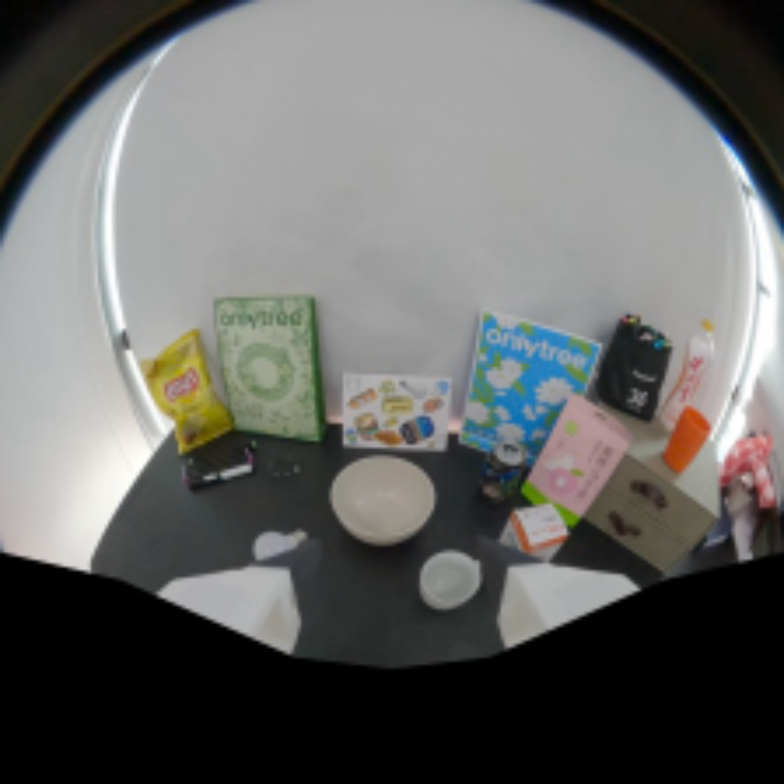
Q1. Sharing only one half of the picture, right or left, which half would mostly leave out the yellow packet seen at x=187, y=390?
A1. Right

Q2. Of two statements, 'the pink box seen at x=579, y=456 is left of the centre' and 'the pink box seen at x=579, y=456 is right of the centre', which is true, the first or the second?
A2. The second

